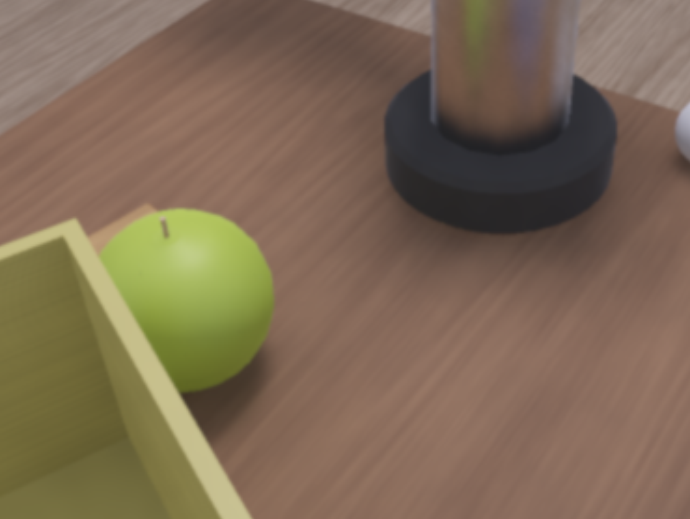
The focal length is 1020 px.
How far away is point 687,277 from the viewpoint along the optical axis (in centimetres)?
50.0

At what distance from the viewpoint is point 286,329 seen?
1.615 feet

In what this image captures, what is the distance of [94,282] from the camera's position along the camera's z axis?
349 millimetres

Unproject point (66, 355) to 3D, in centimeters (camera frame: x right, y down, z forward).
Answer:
(-10.9, 3.7, 40.2)

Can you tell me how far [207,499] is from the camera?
28.8 cm

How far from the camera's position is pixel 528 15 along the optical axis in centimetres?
47.0

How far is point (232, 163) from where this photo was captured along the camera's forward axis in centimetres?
59.2

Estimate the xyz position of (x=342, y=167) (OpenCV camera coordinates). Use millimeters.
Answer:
(-2, -53, 583)

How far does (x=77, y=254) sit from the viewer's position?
36.0 centimetres

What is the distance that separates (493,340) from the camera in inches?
18.83

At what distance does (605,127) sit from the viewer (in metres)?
0.537
